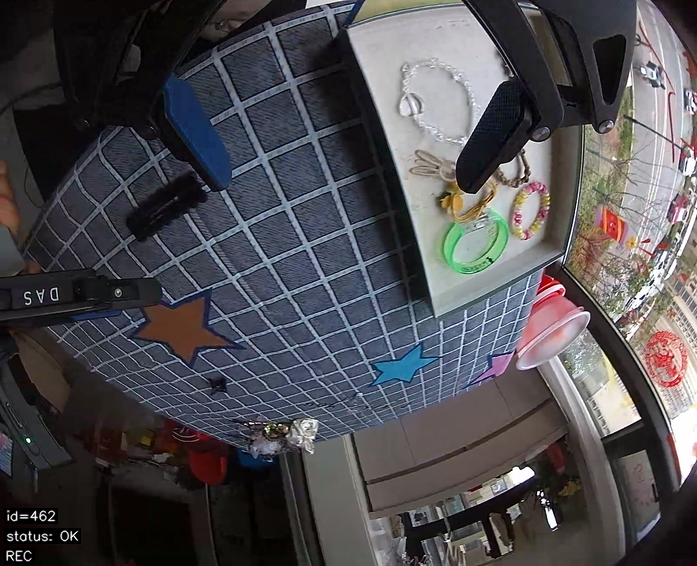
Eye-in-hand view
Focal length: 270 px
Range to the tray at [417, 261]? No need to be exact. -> 24 cm.
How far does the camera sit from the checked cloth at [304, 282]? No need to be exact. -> 26 cm.
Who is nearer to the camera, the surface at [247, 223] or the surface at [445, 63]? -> The surface at [445, 63].
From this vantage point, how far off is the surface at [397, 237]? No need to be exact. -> 25 cm.
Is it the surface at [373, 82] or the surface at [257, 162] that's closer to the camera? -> The surface at [373, 82].
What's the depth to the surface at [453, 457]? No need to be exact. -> 106 cm.
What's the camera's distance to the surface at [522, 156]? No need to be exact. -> 20 cm.
